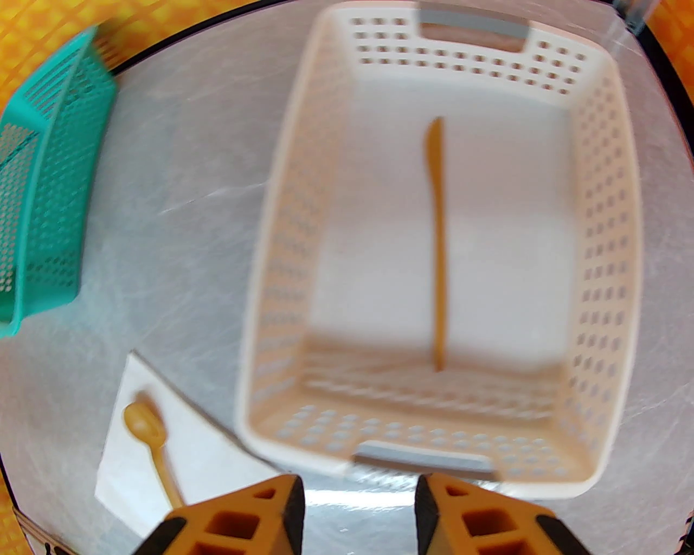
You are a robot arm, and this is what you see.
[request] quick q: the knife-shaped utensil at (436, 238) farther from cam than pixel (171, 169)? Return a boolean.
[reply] false
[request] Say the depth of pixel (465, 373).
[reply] roughly 243 mm
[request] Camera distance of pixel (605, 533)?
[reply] roughly 210 mm
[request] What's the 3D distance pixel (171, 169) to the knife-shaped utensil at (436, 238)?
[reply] roughly 249 mm
